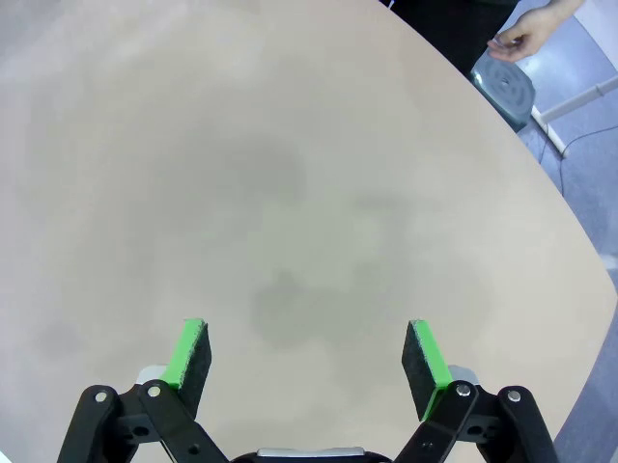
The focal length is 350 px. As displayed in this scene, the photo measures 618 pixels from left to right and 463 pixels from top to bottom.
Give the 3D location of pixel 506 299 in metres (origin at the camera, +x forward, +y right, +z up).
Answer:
(0.303, 0.192, -0.060)

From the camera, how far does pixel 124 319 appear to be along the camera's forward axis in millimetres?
230

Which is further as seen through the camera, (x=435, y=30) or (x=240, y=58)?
(x=435, y=30)

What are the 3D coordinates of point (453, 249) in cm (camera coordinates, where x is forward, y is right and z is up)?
(29.4, 12.7, -0.9)

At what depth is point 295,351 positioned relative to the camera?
0.26 m

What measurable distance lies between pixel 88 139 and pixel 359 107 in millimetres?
233

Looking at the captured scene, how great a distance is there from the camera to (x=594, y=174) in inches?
60.11

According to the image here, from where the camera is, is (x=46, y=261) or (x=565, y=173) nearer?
(x=46, y=261)

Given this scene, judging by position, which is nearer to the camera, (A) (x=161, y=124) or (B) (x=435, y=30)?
(A) (x=161, y=124)

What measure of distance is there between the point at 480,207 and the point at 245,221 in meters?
0.22

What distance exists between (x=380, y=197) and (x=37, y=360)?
31.8cm

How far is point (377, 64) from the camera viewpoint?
11.79 inches

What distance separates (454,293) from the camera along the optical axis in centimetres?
29.0

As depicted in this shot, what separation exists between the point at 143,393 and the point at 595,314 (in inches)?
19.32

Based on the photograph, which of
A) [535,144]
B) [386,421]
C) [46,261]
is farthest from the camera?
[535,144]

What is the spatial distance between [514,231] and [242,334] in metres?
0.28

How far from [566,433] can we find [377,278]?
6.167ft

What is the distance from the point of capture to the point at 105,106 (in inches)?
9.53

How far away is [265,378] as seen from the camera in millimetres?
248

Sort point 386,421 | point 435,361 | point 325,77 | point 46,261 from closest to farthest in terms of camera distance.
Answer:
point 435,361
point 46,261
point 386,421
point 325,77

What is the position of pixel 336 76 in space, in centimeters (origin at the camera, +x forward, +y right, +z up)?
(28.8, 2.3, 14.4)

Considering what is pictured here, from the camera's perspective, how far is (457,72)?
0.32 meters

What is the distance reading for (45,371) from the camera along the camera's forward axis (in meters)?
0.21
